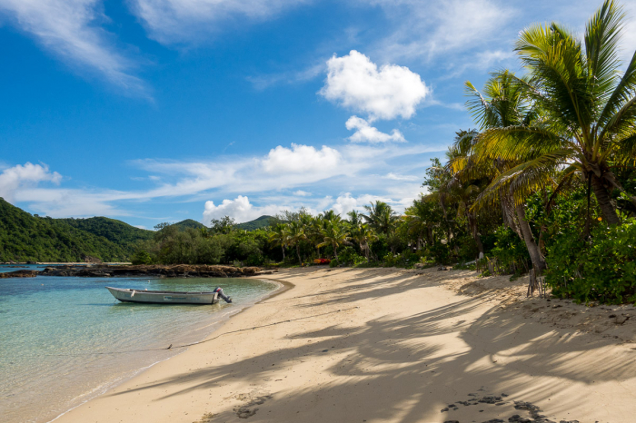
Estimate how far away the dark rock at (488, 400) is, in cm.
338.1
